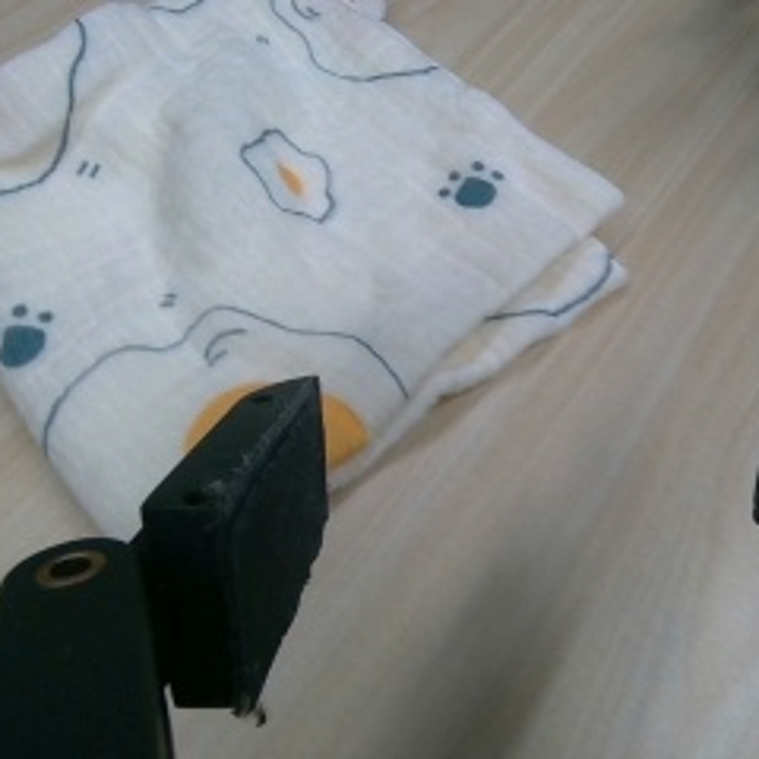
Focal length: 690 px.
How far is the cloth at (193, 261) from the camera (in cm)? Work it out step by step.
Real size ≈ 14.4 cm
Endpoints: (3, 384), (469, 86)
Size in pixels = √((469 - 3)² + (384 - 86)²) = 553 px
Distance = focal length · real size / size in pixels = 690 · 14.4 / 553 = 18.0 cm
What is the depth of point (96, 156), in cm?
17.7
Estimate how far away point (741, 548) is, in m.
0.158
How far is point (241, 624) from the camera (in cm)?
7.0
